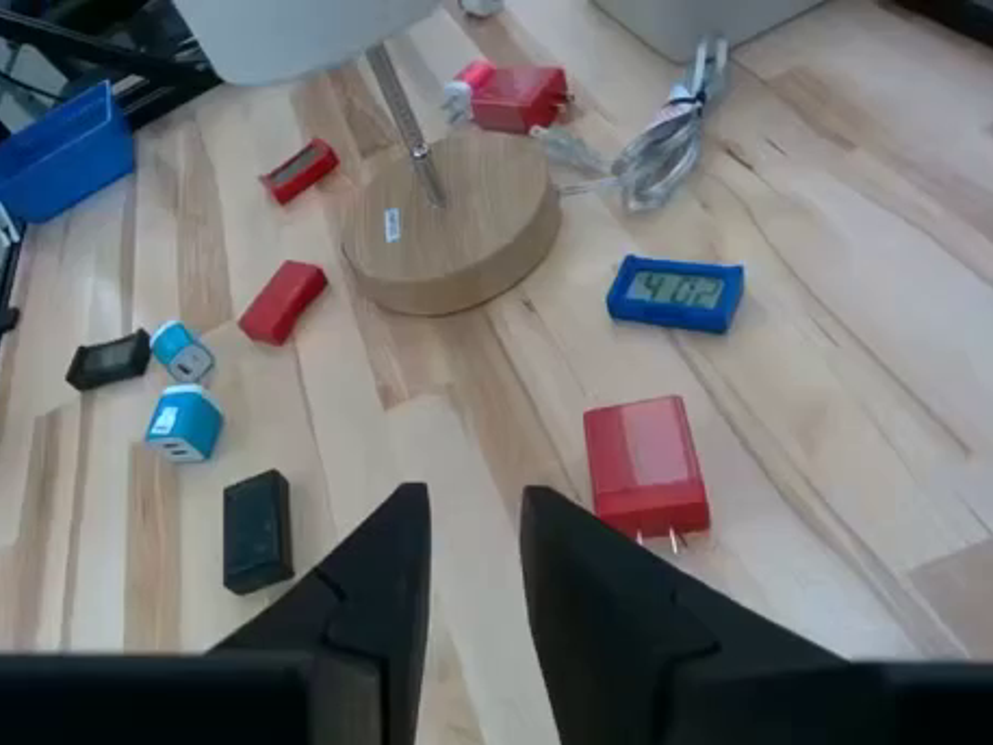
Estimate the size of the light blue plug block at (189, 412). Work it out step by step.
Actual size ≈ 4.9 cm
Edge pixels: (172, 460), (200, 385)
Size in the image = sqrt((200 - 172)^2 + (460 - 385)^2) = 80 px
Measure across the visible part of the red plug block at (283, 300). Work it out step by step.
Actual size ≈ 6.3 cm
Edge pixels: (256, 338), (309, 265)
Size in the image = sqrt((309 - 256)^2 + (338 - 265)^2) = 90 px
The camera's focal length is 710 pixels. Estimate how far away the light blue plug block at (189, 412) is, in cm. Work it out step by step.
Distance from the camera = focal length * actual size / size in the image = 710 * 4.9 / 80 = 43.5 cm
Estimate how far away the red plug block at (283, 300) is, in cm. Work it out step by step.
Distance from the camera = focal length * actual size / size in the image = 710 * 6.3 / 90 = 49.7 cm
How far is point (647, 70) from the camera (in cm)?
51.1
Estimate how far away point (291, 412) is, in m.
0.431
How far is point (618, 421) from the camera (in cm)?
31.6
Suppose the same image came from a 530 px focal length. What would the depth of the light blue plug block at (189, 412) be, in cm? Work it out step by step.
Distance from the camera = focal length * actual size / size in the image = 530 * 4.9 / 80 = 32.5 cm
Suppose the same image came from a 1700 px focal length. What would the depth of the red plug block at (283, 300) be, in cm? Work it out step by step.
Distance from the camera = focal length * actual size / size in the image = 1700 * 6.3 / 90 = 119.0 cm
